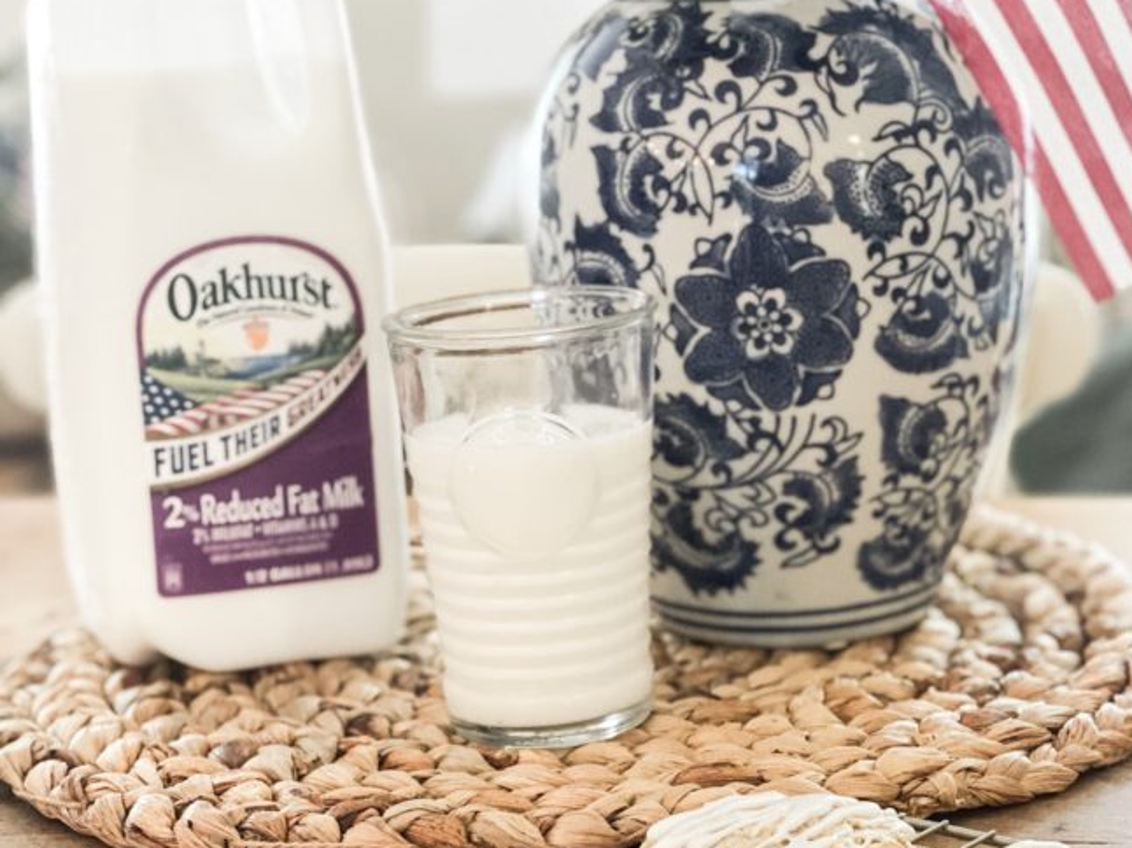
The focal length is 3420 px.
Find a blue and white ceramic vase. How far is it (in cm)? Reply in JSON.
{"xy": [792, 268], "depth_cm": 104.6}
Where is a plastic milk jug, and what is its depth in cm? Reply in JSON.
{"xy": [216, 284], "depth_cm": 106.0}
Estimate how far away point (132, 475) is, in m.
1.07
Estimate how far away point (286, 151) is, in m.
1.06
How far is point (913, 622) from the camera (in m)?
1.12
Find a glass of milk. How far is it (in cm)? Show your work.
Location: (535, 507)
Edges: (517, 291), (552, 747)
Size in pixels = sqrt((552 - 517)**2 + (747 - 291)**2) = 457 px
True size ~ 13.7 cm
Depth = focal length * true size / size in pixels = 3420 * 13.7 / 457 = 102.5 cm
